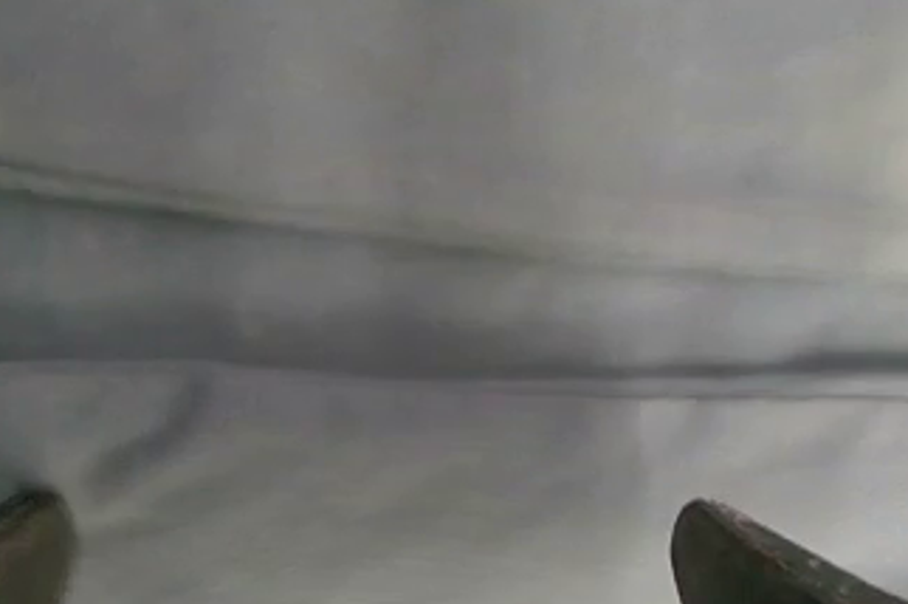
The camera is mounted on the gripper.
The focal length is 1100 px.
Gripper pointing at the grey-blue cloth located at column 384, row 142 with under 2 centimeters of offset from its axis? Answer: no
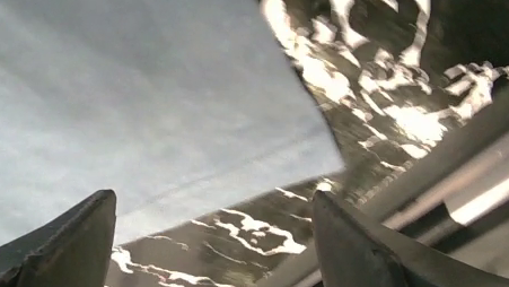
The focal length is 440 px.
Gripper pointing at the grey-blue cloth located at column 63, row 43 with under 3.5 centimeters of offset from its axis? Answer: no
